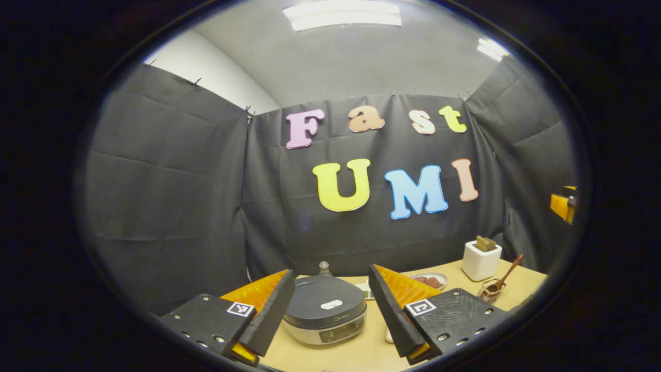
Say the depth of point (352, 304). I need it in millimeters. ~281 millimeters.
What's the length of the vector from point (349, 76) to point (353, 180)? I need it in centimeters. ~265.1 centimeters.
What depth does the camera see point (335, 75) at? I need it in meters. ~2.370 meters.
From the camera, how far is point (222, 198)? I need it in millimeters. ~921 millimeters.
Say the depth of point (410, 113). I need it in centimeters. ~100.6 centimeters.
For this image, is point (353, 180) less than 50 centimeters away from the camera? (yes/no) No.
